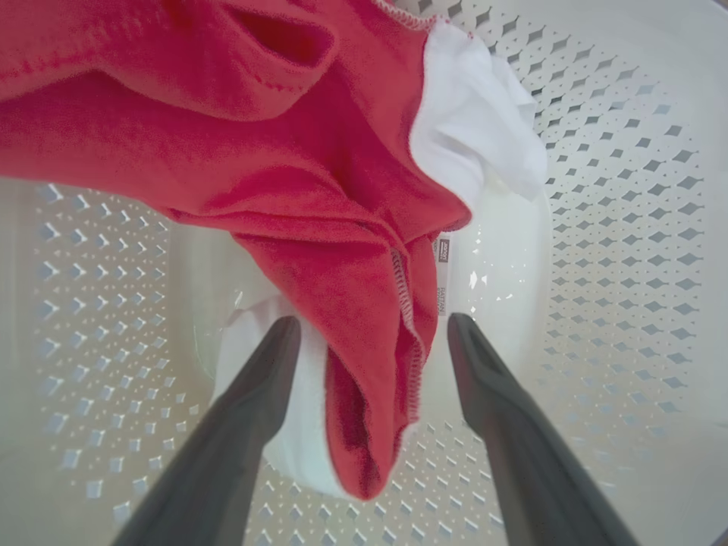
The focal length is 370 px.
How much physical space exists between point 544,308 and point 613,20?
0.462 feet

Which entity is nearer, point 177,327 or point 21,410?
point 21,410

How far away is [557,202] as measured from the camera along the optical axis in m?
0.211

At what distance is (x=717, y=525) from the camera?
11.5cm

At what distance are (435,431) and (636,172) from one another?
0.163 m

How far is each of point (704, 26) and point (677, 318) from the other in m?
0.116

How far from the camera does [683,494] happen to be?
12.8cm

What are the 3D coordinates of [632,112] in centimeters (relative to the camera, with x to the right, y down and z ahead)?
(12.6, -7.6, 16.9)

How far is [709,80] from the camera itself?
0.142 meters

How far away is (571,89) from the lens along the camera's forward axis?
0.614 feet

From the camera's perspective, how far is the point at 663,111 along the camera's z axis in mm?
158

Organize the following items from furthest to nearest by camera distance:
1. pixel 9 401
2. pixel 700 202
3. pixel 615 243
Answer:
pixel 615 243 > pixel 700 202 > pixel 9 401

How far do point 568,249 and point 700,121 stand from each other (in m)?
0.080

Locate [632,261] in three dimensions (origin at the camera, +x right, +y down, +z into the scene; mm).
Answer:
(130, -6, 172)

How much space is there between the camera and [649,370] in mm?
156

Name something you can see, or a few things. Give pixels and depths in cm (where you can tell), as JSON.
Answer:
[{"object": "red garment", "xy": [374, 318]}, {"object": "basket floor", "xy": [609, 189], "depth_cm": 18.4}]

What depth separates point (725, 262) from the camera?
0.140 m

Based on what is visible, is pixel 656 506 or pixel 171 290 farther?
pixel 171 290
